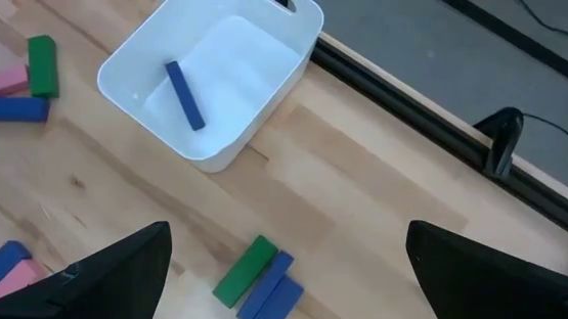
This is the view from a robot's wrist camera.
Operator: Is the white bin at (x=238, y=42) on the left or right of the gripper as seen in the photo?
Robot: Left.
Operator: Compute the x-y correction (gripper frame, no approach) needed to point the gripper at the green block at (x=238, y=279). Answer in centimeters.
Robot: Left 3.6 cm; down 14.7 cm.
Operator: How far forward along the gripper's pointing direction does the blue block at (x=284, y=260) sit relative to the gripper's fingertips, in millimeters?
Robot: 176 mm.
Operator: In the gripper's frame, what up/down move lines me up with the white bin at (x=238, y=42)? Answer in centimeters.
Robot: Up 7.2 cm.
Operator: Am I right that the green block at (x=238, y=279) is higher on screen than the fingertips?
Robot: No.
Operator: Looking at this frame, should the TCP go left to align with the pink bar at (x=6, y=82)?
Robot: Yes.
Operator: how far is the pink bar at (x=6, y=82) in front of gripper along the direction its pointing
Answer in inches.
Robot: 11.5 in.
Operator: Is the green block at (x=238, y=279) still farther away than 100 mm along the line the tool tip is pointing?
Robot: Yes.
